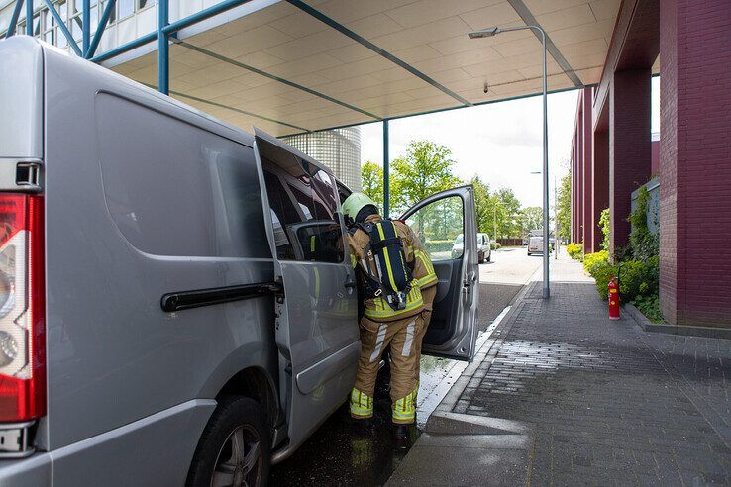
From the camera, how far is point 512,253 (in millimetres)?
50875

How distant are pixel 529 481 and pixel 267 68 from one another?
38.7ft

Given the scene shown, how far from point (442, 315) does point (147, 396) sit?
3.60 meters

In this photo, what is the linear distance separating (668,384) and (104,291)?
5.18m

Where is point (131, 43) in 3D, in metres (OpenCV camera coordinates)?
(-5.07, -4.34, 11.22)

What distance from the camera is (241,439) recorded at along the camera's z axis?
8.08ft

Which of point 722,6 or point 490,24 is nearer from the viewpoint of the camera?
point 722,6

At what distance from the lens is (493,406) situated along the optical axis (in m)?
4.58

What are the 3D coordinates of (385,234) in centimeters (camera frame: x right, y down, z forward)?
(15, -7, 395)

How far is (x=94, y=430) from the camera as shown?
168 centimetres

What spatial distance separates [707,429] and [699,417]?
270 millimetres

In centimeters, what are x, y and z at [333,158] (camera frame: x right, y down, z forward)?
(-125, -328, 2008)

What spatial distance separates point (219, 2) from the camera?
379 inches

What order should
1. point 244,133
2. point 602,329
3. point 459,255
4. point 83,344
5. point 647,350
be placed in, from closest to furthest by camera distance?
point 83,344
point 244,133
point 459,255
point 647,350
point 602,329

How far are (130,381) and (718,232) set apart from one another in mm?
7586

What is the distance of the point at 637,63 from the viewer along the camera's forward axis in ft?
41.2

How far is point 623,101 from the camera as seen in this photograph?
13281mm

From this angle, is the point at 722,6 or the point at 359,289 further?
the point at 722,6

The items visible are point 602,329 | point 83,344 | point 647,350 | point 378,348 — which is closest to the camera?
point 83,344

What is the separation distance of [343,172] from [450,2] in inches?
439

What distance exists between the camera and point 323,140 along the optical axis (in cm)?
2002

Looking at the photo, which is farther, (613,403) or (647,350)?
(647,350)

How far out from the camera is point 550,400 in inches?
184
